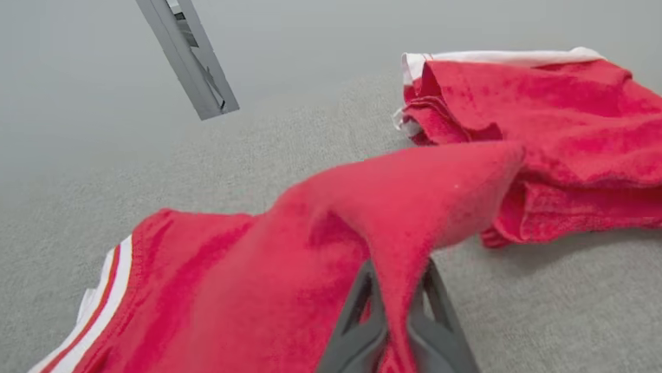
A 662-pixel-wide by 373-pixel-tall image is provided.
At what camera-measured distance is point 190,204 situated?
1.041 feet

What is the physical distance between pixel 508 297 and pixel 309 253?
0.109 metres

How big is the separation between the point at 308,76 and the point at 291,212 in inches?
23.99

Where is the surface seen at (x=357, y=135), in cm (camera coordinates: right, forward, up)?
(2.1, 34.4, 4.0)

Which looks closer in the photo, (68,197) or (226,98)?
(68,197)

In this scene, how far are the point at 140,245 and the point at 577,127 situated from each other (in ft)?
0.748

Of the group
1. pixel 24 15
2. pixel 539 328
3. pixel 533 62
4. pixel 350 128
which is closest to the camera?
pixel 539 328

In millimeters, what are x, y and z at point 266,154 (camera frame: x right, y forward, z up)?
(-51, 358, 25)

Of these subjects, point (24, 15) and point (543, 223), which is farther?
point (24, 15)

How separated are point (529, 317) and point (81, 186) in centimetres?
37.1

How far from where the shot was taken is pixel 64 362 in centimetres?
19.5

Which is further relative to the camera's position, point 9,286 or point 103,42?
point 103,42

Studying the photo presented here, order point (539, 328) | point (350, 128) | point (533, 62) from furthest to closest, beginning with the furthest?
1. point (350, 128)
2. point (533, 62)
3. point (539, 328)

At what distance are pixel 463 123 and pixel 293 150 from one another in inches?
6.54

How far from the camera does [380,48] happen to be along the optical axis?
0.703m

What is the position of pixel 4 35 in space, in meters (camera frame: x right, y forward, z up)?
(-0.440, 0.653, 0.203)

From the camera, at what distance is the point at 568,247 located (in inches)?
7.80

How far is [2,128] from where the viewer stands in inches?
27.96

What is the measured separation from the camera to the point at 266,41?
695 millimetres

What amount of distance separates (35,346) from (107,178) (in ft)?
0.614

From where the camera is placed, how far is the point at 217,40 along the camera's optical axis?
0.693m

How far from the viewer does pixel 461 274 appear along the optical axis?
0.204 metres

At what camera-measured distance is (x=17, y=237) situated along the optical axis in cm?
35.2
